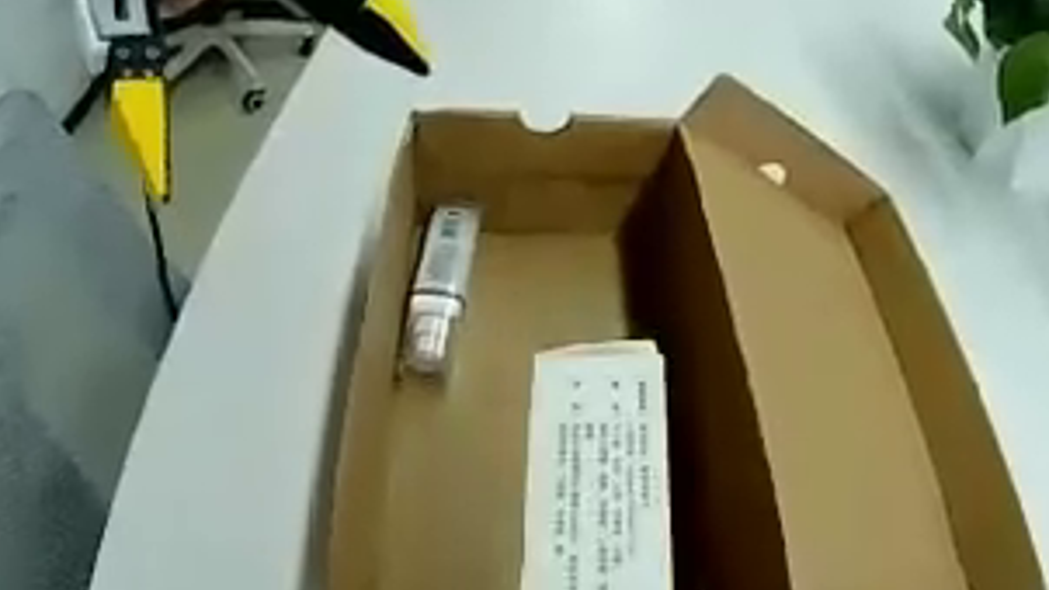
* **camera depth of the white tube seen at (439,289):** 376 mm
